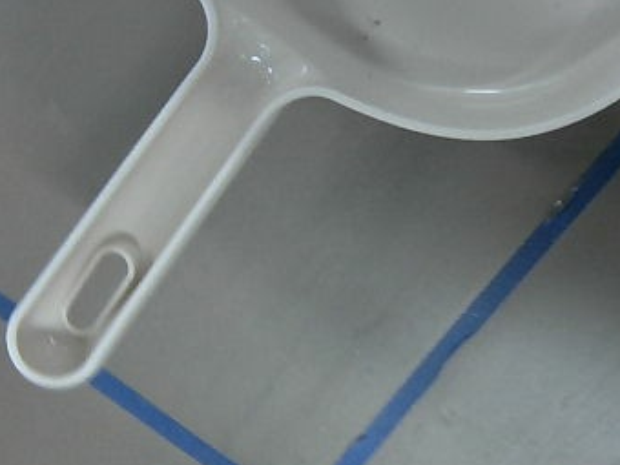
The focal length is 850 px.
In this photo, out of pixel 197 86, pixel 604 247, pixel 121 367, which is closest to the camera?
pixel 197 86

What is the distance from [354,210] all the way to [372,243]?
1.6 cm

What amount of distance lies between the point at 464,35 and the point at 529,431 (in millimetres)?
168

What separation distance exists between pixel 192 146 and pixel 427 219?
10.9cm

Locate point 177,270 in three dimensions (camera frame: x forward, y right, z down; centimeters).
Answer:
(36.6, -5.5, 1.6)

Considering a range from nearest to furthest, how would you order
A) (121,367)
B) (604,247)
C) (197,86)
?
(197,86), (604,247), (121,367)

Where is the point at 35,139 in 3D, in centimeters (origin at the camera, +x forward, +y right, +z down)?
(36.4, -11.2, -3.8)

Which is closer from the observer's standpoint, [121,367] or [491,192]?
[491,192]

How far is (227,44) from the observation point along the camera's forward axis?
28.7 cm

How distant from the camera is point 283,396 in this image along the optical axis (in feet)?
1.216

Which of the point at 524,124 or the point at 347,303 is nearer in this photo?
the point at 524,124

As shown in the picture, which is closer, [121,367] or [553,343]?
[553,343]

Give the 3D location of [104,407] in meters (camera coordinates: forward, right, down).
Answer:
(0.383, -0.090, 0.078)

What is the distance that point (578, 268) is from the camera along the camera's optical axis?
34.3 centimetres

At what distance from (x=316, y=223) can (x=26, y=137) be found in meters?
0.124

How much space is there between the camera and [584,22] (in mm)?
321

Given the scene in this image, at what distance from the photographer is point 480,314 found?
0.352 m

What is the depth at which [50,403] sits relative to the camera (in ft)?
1.265

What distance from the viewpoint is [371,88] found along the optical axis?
1.046 ft

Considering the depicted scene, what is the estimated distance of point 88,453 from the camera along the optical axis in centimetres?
38.8

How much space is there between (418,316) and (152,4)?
16.4 cm

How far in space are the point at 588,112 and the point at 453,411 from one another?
0.141 m

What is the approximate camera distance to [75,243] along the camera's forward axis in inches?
10.91
